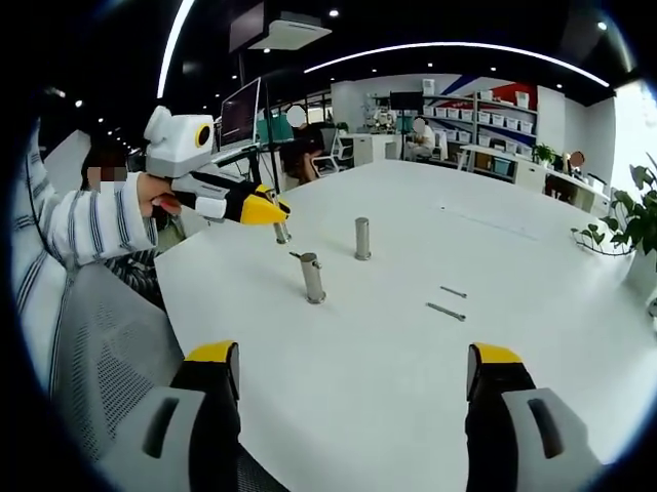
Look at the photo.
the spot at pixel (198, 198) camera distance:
0.170 m
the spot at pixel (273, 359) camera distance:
0.199 m
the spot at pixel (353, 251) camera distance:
0.361 m
